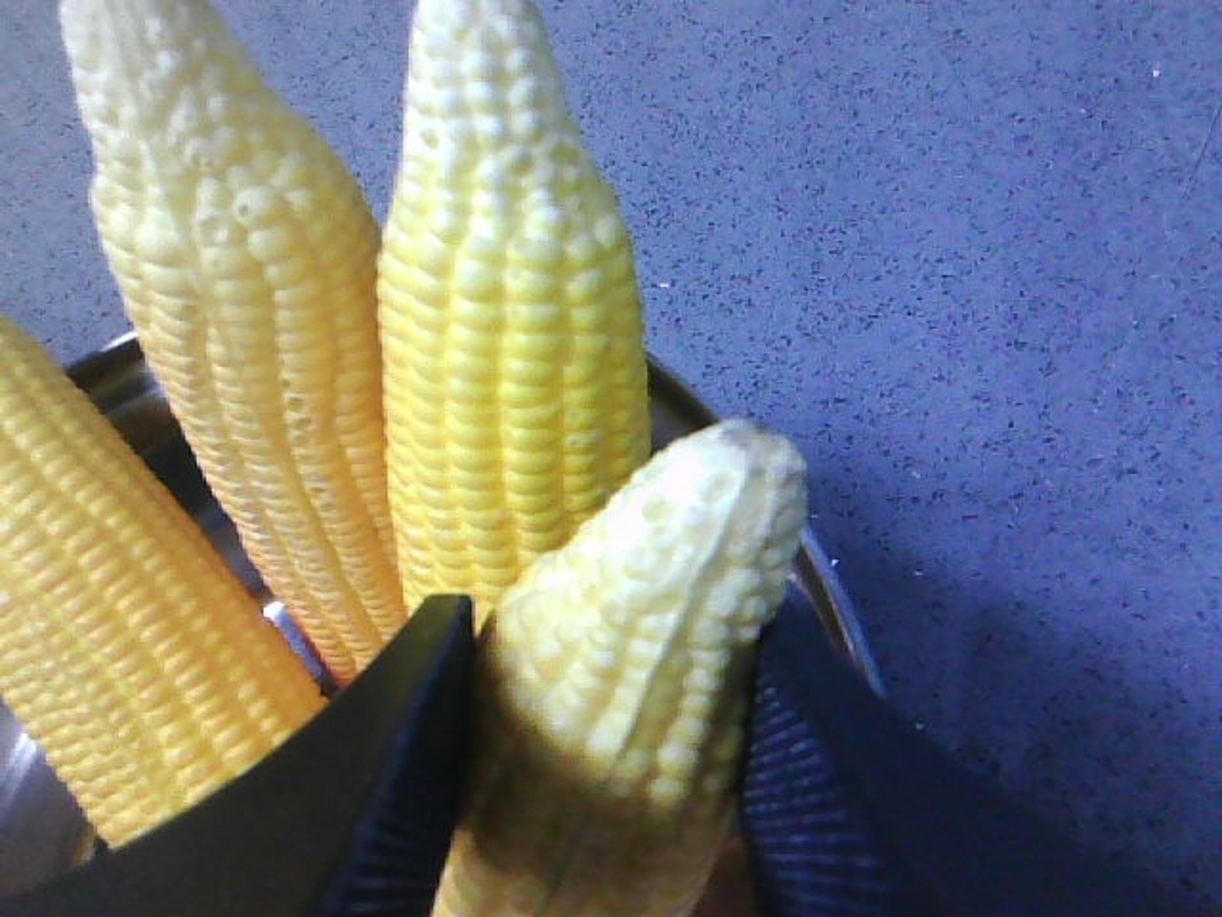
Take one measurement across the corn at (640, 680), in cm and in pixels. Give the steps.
Physical span ≈ 3.1 cm
Edges: (482, 642), (745, 706)
Span in the image = sqrt((745 - 482)^2 + (706 - 642)^2) = 271 px
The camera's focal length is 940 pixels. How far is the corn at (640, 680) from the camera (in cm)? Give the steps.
Depth = focal length * physical span / span in the image = 940 * 3.1 / 271 = 10.8 cm
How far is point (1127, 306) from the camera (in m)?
0.322
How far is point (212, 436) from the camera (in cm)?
17.0
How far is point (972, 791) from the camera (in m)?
0.076
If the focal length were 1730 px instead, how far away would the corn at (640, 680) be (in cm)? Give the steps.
Depth = focal length * physical span / span in the image = 1730 * 3.1 / 271 = 19.8 cm
